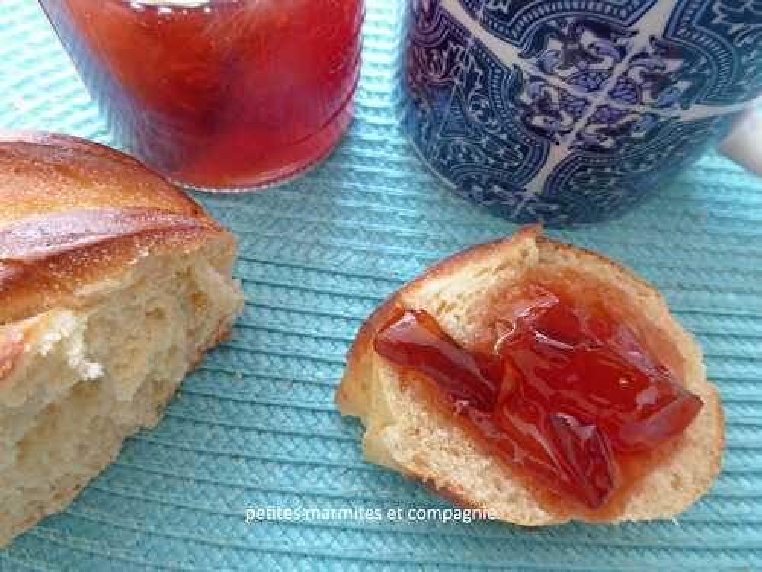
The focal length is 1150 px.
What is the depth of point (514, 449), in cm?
27.5
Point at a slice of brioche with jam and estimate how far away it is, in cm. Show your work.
Pixel: (456, 447)
Edge pixels: (349, 359), (721, 423)
Apparent size = sqrt((721 - 349)**2 + (423 - 359)**2) = 377 px
Physical size ~ 9.3 cm
Distance from the camera = focal length * physical size / apparent size = 1150 * 9.3 / 377 = 28.4 cm
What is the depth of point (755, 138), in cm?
30.7
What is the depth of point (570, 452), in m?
0.269
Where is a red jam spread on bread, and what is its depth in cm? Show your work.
Pixel: (552, 389)
Edge pixels: (381, 328), (677, 435)
Apparent size = sqrt((677 - 381)**2 + (435 - 328)**2) = 315 px
Physical size ~ 7.5 cm
Distance from the camera = focal length * physical size / apparent size = 1150 * 7.5 / 315 = 27.4 cm
